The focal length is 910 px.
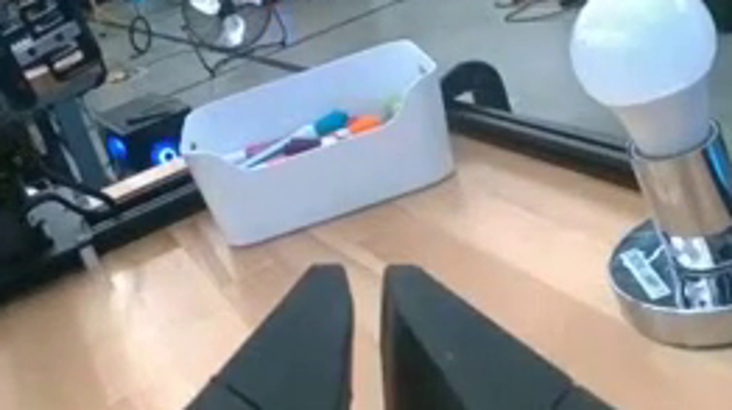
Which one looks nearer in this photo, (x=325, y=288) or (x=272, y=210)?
(x=325, y=288)

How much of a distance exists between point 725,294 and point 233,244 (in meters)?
0.357

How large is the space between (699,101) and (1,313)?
1.673 ft

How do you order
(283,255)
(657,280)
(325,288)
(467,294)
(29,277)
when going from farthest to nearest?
(29,277) > (283,255) > (467,294) > (657,280) > (325,288)

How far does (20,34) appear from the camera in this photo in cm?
58.4

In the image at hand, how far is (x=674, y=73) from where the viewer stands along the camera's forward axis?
37.7 centimetres

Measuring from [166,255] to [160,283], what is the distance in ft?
0.164

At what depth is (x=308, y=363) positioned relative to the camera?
80 mm

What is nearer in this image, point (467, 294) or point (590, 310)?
point (590, 310)

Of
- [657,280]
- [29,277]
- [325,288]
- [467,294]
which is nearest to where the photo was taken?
[325,288]

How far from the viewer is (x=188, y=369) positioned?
1.692 ft

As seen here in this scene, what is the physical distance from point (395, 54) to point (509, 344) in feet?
2.255

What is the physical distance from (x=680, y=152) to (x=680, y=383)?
0.098 m

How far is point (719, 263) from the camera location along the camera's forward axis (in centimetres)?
41.8

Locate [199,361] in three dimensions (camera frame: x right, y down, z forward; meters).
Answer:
(-0.097, 0.090, 0.523)

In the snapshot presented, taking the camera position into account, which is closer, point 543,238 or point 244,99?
point 543,238

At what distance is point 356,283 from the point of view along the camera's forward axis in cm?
55.8

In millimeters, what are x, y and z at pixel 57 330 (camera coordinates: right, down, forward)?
(-212, 86, 612)

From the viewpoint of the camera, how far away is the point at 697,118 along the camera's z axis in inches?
15.44

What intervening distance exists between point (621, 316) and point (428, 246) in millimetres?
152

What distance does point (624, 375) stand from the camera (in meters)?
0.408

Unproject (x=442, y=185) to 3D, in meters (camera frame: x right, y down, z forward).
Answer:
(0.053, -0.014, 0.659)

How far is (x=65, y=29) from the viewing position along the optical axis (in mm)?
595
